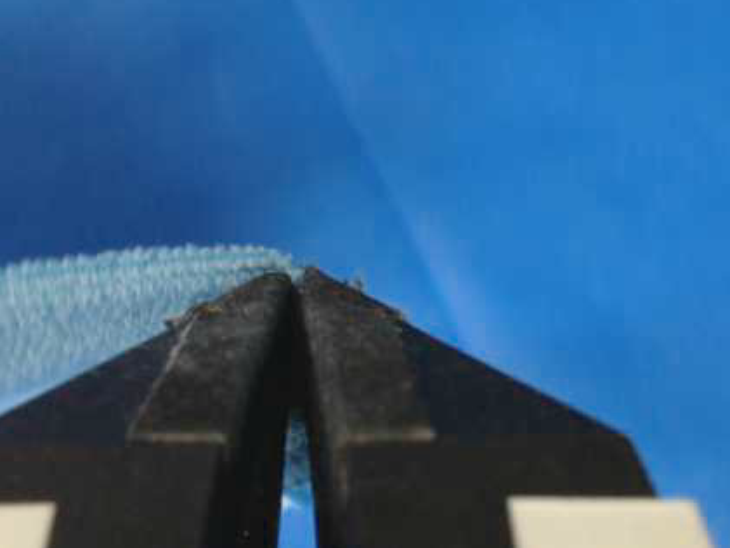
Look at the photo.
**Point (580, 146) — depth? Tell me briefly.**
Looks like 34 cm.

**What is the distance between point (580, 146) and point (392, 247), measured point to point? Tell me briefly.**
Looks like 7 cm.

**Need depth of point (456, 234) from the camera. Answer in a sentence.**
It's 33 cm away.

**What is the distance between the camera and point (408, 58)? Tell me briefly.**
About 34 cm from the camera.

**For the log: distance between point (408, 58) and point (675, 335)? Tell me briefly.**
About 11 cm, straight-line.

